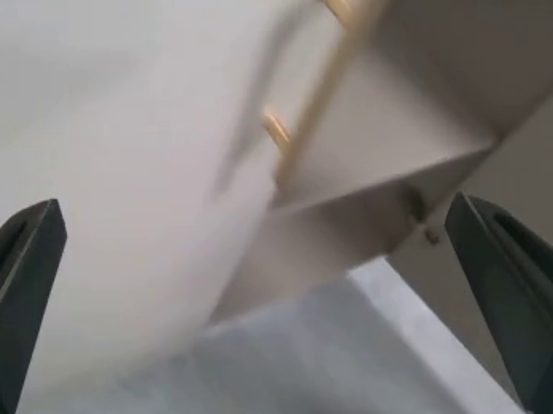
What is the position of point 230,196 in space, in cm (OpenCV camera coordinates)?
(-3.8, -0.8, 41.4)

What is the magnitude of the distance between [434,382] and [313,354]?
218mm

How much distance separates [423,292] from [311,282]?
0.670 feet

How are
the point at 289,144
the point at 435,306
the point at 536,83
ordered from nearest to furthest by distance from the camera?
the point at 289,144 < the point at 536,83 < the point at 435,306

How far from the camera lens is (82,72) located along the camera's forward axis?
9.02 inches

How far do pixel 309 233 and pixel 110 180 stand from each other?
58.2 centimetres

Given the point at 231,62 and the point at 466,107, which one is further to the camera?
the point at 466,107

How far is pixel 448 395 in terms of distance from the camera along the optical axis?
2.910 ft

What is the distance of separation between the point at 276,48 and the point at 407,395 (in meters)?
0.727

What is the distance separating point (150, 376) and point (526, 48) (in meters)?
0.651

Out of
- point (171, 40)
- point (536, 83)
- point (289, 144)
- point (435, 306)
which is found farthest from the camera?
point (435, 306)

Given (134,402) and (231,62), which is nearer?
(231,62)

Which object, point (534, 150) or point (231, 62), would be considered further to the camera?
point (534, 150)

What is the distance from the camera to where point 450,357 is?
931mm

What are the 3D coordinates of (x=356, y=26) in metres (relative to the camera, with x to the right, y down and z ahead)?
(0.041, -0.096, 0.286)

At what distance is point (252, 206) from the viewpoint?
0.453 m

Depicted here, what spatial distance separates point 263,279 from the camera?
0.796 meters

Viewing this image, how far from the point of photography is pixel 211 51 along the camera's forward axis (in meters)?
0.264

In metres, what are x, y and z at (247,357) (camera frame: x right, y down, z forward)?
(-0.046, 0.238, 0.808)

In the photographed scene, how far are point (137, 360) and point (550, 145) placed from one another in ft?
1.933

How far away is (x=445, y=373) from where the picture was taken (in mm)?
910

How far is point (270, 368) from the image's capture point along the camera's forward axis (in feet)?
2.659

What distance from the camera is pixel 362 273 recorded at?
0.985 m
